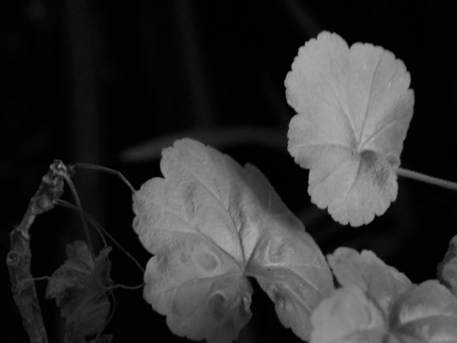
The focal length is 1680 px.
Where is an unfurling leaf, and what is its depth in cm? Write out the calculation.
Position in the image: (223, 247)
Opposite edges: (158, 177), (306, 338)
Size in pixels = √((306 − 158)² + (338 − 177)²) = 219 px
True size ≈ 7.9 cm
Distance = focal length × true size / size in pixels = 1680 × 7.9 / 219 = 60.6 cm
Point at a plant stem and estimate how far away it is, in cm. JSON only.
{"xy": [29, 292], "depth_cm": 63.0}
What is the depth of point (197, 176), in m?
0.61
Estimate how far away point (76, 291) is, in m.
0.63
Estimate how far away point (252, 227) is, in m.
0.61
